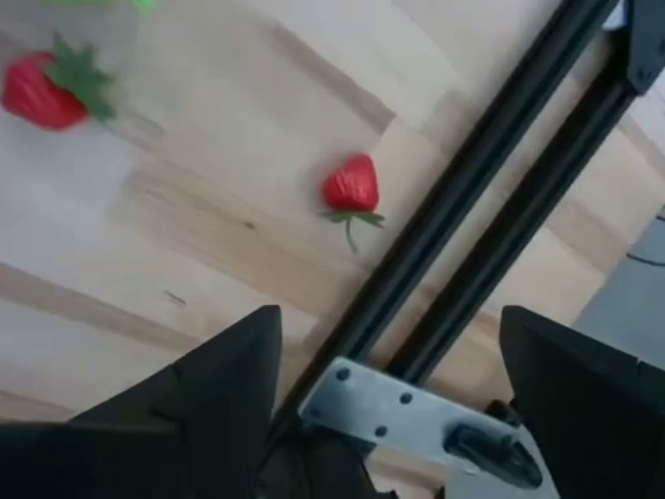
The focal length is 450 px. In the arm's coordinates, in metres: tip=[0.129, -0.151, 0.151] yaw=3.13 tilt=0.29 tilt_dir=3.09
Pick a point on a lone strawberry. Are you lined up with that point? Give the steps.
Lone strawberry: pixel (352, 185)
Where the gripper would land: (297, 180)
Error right in the picture ≈ 0.025 m
Error up in the picture ≈ 0.001 m
Picture right, in the arm's axes = (cos(yaw), sin(yaw)) = (cos(3.13), sin(3.13)) = (-1.000, 0.012)
Picture up, in the arm's axes = (-sin(yaw), cos(yaw)) = (-0.012, -1.000)
Move = error right * picture right + error up * picture up = 0.025 * (-1.000, 0.012) + 0.001 * (-0.012, -1.000) = (-0.025, -0.001) m
Goal = tip + move = (0.129, -0.151) + (-0.025, -0.001) = (0.104, -0.152) m
Distance to move = sqrt((-0.025)^2 + (-0.001)^2) = 0.025 m
Lined up (within 0.02 m)? 0.025 >= 0.02, so no
